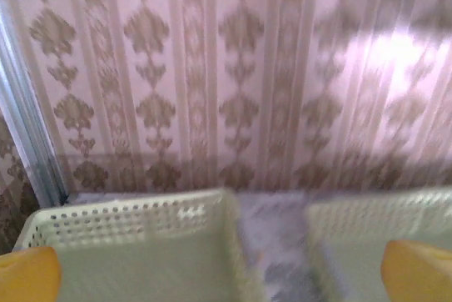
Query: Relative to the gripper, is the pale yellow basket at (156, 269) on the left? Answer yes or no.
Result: Yes
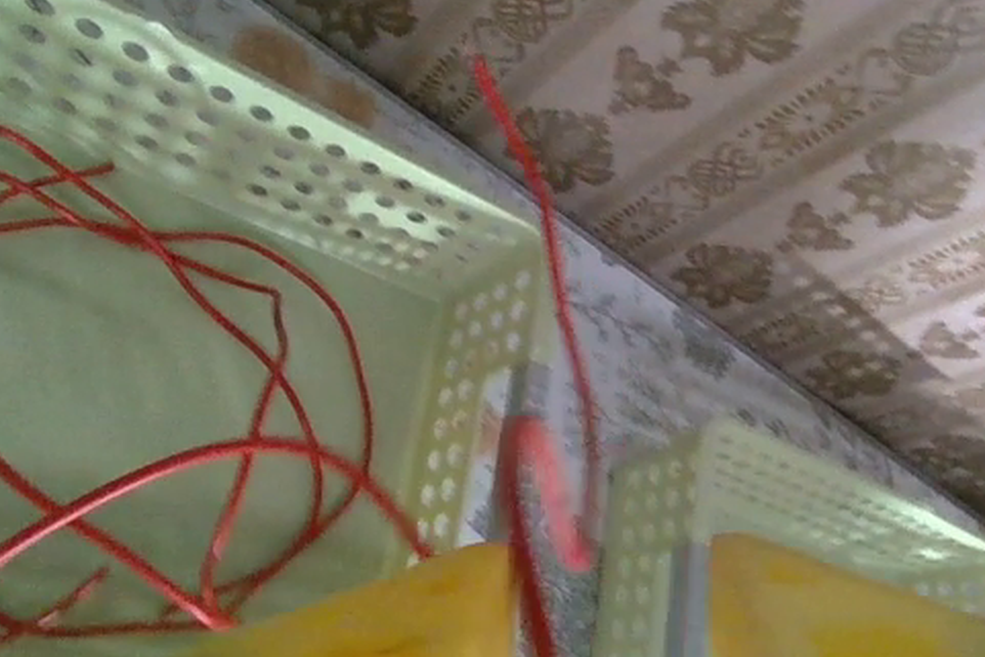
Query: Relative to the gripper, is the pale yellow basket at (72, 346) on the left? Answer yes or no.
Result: Yes
